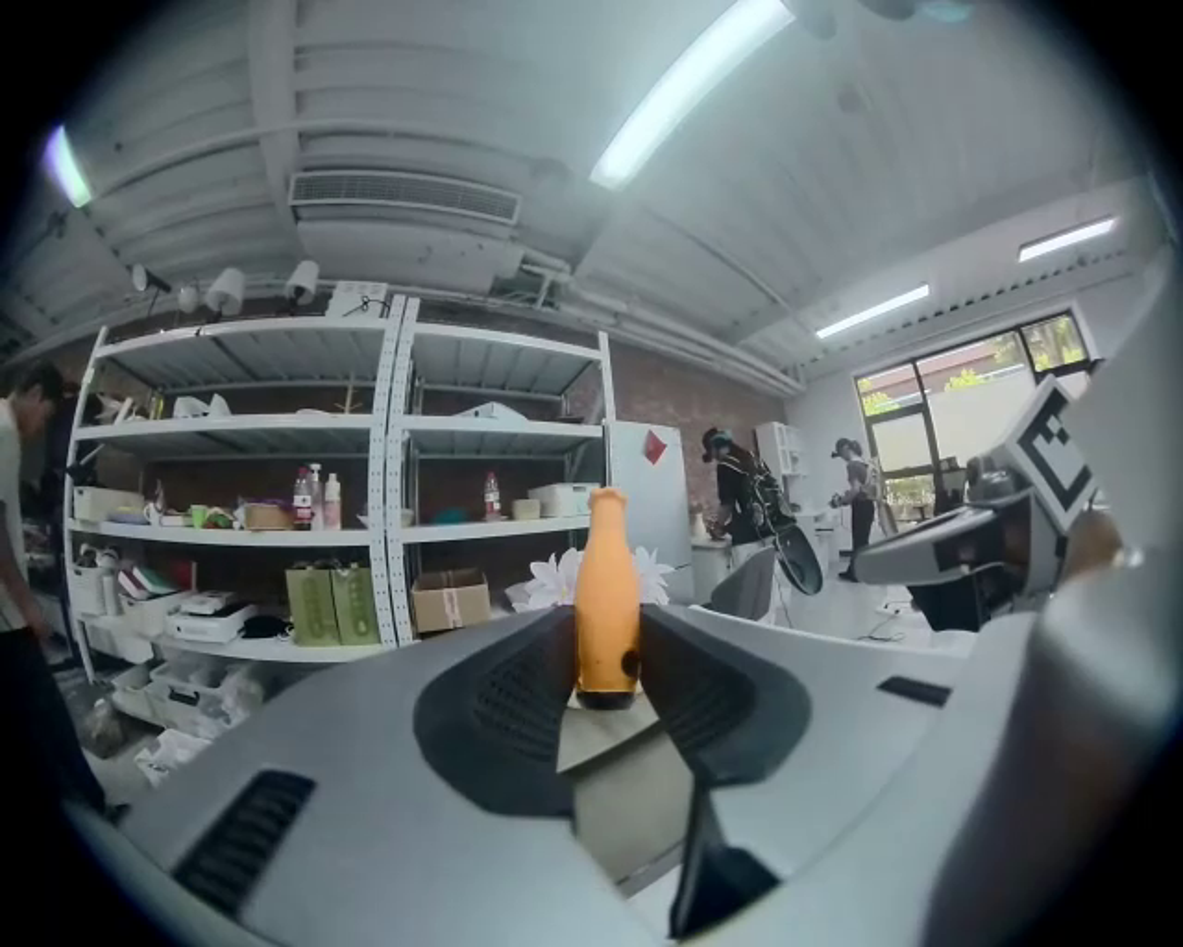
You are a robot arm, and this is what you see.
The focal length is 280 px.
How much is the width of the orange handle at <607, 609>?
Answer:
2.4 centimetres
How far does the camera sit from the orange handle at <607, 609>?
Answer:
9.9 centimetres
